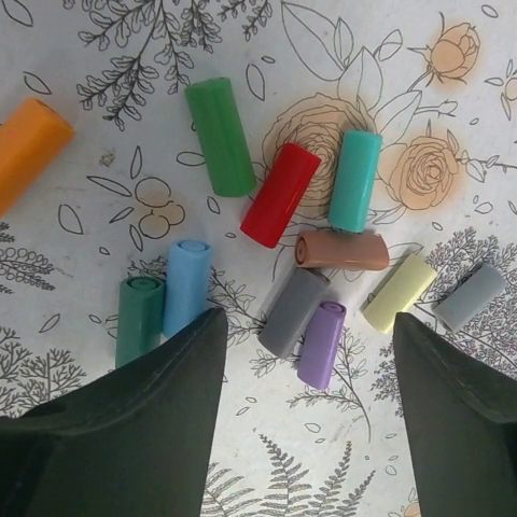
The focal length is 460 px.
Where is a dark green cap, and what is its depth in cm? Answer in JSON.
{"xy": [139, 318], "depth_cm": 13.1}
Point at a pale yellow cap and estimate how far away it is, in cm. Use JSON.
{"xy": [400, 291], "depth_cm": 17.0}
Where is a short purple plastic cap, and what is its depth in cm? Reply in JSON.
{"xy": [322, 344], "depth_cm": 16.2}
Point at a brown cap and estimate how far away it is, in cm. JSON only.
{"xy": [344, 251], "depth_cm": 15.1}
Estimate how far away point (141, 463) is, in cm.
7.6
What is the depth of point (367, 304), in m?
0.175
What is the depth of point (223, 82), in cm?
11.9
